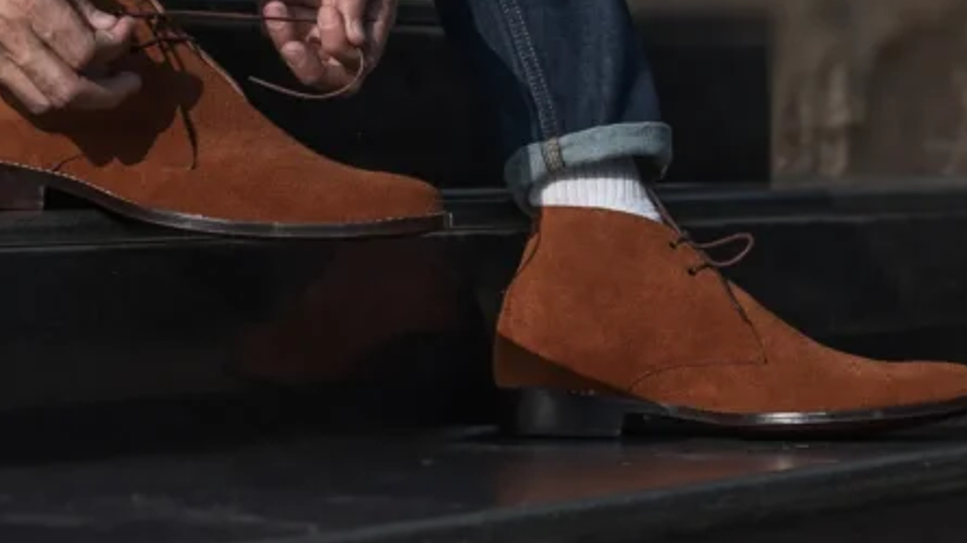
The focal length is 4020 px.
depth reading for the white sock located at <598, 190>	8.4 ft
